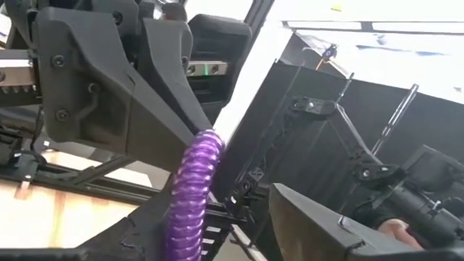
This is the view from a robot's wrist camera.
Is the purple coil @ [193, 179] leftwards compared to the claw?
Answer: yes
